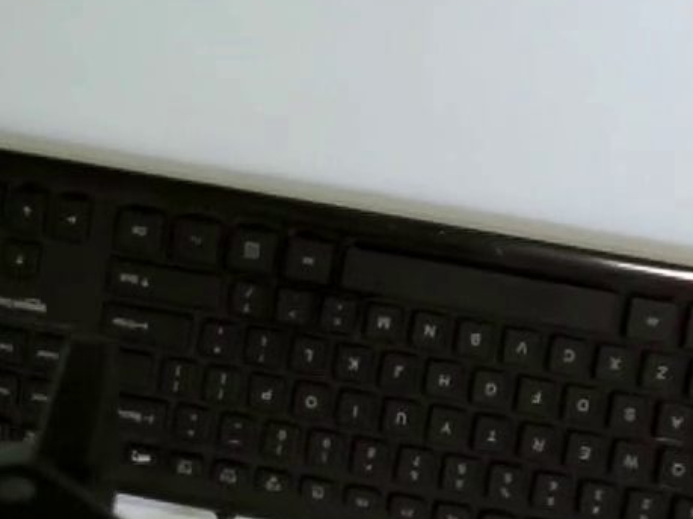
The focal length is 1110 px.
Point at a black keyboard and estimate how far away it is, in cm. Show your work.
Pixel: (409, 382)
Edges: (241, 513), (298, 201)
Span in pixels = √((298 - 241)² + (513 - 201)²) = 317 px
Real span ≈ 13.5 cm
Distance = focal length · real span / span in pixels = 1110 · 13.5 / 317 = 47.3 cm
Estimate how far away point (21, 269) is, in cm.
46.8
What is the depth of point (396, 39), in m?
0.457
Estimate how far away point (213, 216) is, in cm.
46.2
